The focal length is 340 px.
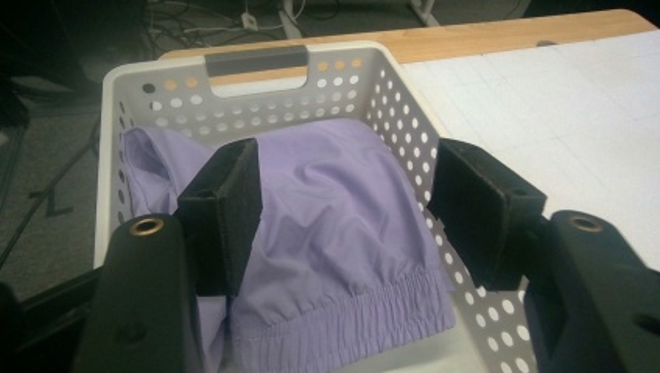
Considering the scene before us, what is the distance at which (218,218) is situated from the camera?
0.074 meters

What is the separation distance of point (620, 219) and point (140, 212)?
1.286 feet

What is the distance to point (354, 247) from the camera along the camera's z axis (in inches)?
8.61

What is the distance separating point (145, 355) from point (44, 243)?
1.147 metres

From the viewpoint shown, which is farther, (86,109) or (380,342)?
(86,109)

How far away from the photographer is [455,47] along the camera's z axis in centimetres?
47.5

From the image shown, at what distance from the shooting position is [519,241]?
0.079m

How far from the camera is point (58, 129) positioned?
1122mm

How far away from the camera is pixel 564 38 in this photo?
524 millimetres

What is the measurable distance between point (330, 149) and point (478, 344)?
17.0 cm

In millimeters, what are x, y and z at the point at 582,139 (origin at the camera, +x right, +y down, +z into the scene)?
(277, -53, 368)

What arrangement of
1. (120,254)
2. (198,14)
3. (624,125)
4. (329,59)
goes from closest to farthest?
(120,254), (329,59), (624,125), (198,14)

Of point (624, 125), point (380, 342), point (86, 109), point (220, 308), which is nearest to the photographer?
point (220, 308)

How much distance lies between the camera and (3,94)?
1057mm

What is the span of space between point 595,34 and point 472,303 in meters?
0.558

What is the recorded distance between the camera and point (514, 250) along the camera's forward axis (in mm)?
80

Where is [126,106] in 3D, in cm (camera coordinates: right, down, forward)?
(-14.3, -5.7, 23.6)

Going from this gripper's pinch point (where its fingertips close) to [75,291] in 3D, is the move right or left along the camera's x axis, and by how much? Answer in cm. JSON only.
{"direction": "left", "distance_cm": 5.4}

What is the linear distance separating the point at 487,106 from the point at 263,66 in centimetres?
26.0

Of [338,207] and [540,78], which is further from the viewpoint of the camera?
[540,78]

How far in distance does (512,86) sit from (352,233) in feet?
1.043

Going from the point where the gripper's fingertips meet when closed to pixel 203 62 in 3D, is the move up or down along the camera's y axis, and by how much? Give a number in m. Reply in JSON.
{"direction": "up", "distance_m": 0.085}

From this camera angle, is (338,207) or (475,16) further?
(475,16)

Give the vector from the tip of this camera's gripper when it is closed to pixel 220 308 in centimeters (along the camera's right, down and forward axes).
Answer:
(-6.1, 6.6, 6.3)

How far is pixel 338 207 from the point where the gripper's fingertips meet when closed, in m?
0.119

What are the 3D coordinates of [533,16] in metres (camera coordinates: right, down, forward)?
(0.815, -0.688, 1.348)

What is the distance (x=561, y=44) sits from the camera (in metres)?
0.481
